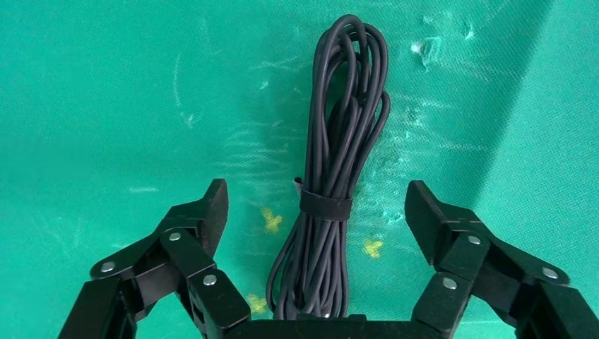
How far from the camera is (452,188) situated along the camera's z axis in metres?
0.18

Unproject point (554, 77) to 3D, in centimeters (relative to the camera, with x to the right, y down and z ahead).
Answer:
(13.4, -5.1, 16.1)

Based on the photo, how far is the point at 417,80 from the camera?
16.7cm

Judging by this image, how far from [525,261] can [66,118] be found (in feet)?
0.80

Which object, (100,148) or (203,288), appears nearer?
(203,288)

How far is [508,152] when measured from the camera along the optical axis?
0.562 feet

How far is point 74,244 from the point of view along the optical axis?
208 mm

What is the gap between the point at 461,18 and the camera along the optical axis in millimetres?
159

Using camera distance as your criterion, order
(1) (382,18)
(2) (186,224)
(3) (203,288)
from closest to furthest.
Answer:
1. (3) (203,288)
2. (2) (186,224)
3. (1) (382,18)

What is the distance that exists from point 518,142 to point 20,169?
0.31 meters

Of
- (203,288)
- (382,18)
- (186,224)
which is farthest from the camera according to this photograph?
(382,18)

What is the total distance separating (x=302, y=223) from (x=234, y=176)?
50 millimetres

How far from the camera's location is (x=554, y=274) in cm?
9.5

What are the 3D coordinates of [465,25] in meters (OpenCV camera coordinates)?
(0.086, -0.077, 0.159)

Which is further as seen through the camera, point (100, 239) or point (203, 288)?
point (100, 239)

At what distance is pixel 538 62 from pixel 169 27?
20.0 cm

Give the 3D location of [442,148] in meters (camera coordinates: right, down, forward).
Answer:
(0.081, -0.014, 0.174)

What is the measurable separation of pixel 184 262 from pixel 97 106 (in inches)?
5.60

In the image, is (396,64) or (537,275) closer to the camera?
(537,275)

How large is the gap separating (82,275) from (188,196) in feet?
0.34

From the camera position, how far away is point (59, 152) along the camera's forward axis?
0.19m

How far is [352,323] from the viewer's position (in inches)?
2.84

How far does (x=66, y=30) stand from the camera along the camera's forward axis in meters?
0.18
